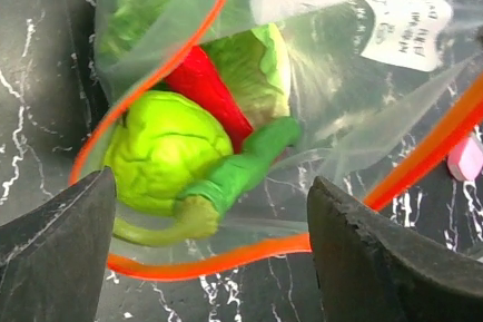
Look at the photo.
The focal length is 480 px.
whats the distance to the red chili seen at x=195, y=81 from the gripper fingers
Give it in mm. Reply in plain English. Distance from the fingertips to the red chili seen at x=195, y=81: 121 millimeters.
